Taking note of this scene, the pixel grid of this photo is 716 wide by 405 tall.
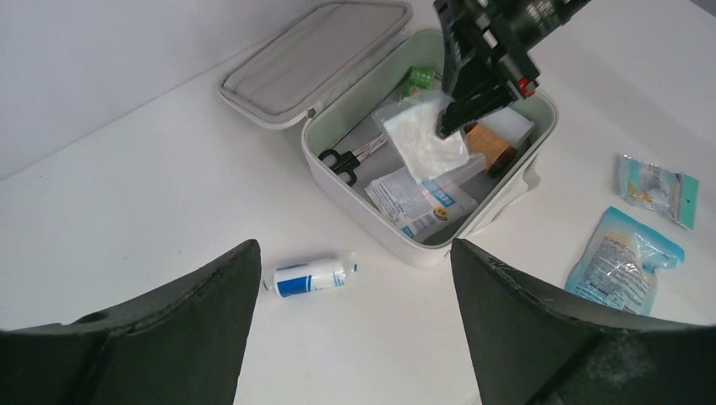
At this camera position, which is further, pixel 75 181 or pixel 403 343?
pixel 75 181

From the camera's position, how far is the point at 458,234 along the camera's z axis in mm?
371

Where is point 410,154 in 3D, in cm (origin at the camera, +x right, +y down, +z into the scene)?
(5.1, -5.2, 37.2)

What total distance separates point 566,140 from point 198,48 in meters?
0.549

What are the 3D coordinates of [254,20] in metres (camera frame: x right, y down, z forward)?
(-0.165, -0.287, 0.562)

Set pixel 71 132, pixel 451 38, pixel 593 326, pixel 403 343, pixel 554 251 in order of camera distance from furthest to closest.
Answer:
pixel 71 132 → pixel 554 251 → pixel 403 343 → pixel 451 38 → pixel 593 326

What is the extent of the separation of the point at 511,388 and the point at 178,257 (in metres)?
0.463

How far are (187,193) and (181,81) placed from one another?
0.196 m

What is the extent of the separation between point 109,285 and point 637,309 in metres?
0.630

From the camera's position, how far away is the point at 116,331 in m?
0.062

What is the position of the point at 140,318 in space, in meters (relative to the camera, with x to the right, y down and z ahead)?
(-0.044, 0.023, 0.072)

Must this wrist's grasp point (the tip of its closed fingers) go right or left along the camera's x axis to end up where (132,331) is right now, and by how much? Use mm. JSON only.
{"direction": "left", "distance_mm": 39}

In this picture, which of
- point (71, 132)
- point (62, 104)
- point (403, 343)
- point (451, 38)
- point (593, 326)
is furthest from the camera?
point (71, 132)

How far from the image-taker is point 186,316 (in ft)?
0.278

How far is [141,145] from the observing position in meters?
0.532

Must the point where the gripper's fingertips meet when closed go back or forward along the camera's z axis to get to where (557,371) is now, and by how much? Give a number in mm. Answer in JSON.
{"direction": "back", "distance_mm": 79}

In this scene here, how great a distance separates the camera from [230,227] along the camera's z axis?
0.478 meters

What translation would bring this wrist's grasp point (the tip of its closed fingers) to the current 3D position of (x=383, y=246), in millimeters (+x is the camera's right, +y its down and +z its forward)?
(30, 34, 308)

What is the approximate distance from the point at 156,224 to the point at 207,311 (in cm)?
45.2

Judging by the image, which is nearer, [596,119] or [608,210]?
[608,210]

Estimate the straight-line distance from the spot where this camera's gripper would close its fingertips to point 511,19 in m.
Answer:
0.233

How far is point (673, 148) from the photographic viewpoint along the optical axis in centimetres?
48.8

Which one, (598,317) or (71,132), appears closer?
(598,317)

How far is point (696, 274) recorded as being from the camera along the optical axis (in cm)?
42.5

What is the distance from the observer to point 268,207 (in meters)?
0.485

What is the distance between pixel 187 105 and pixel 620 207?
62.4cm

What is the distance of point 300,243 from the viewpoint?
1.522ft
